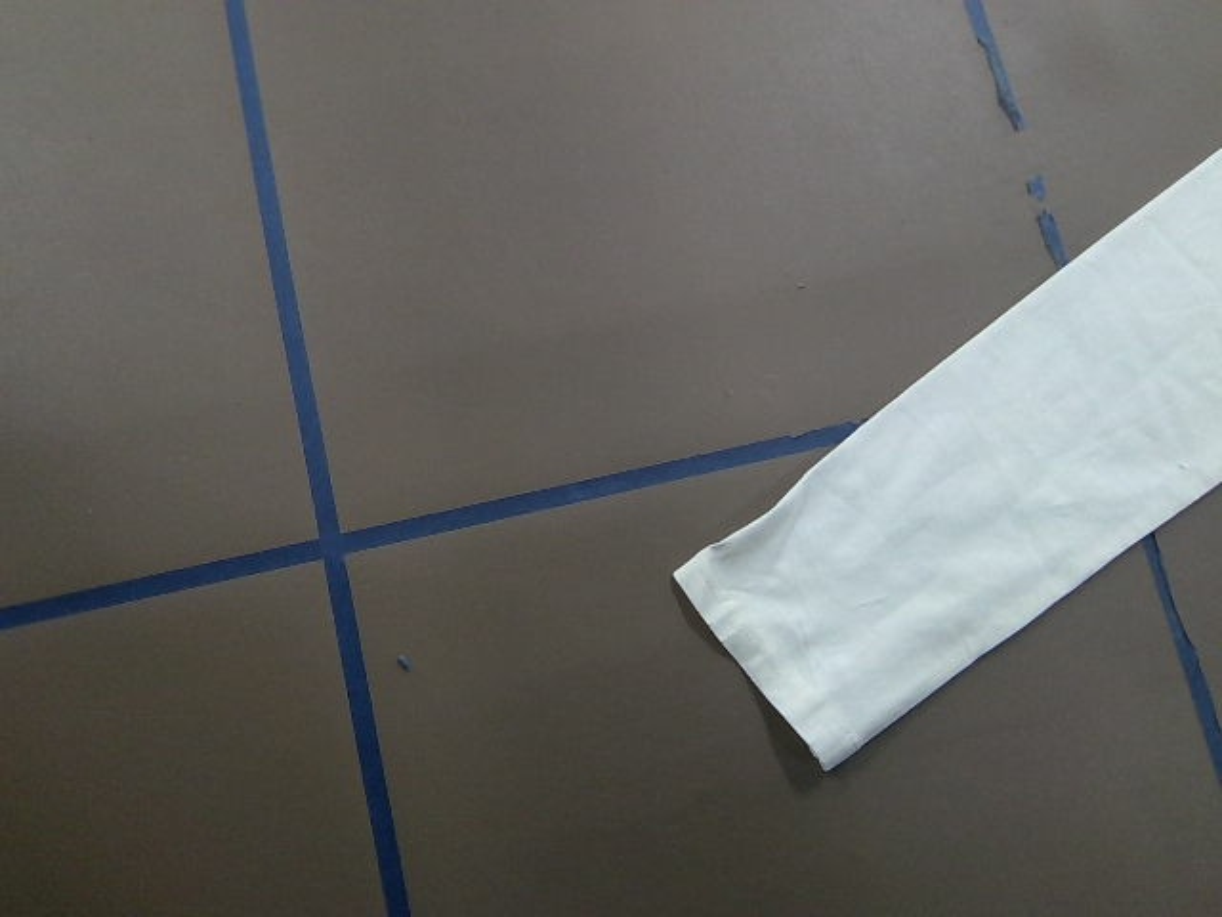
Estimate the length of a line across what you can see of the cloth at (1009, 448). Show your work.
Real span ≈ 12.9 cm
Edge pixels: (943, 362), (1100, 567)
Apparent span = √((1100 - 943)² + (567 - 362)²) = 258 px
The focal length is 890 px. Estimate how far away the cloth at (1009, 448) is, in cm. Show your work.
Distance = focal length · real span / apparent span = 890 · 12.9 / 258 = 44.5 cm
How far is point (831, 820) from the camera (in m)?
0.415
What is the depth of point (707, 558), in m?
0.429
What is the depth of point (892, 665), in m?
0.428
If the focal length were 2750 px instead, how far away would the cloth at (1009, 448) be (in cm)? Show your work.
Distance = focal length · real span / apparent span = 2750 · 12.9 / 258 = 137.5 cm
